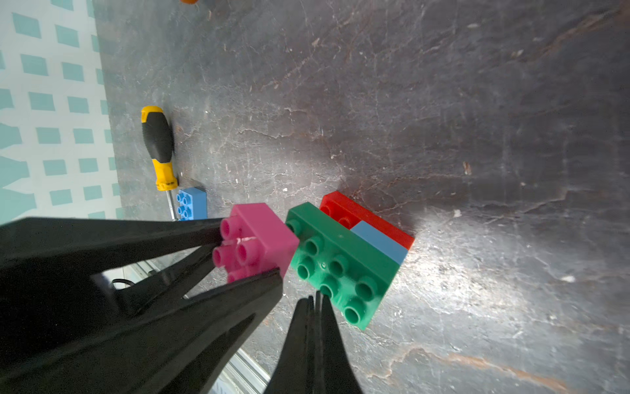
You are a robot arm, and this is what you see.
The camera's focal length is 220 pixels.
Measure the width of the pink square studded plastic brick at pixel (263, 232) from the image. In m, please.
0.036 m
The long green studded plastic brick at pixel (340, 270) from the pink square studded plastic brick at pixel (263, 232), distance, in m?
0.044 m
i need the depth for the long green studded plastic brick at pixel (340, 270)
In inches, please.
4.5 in
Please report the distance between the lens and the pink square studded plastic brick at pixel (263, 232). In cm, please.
10.2 cm
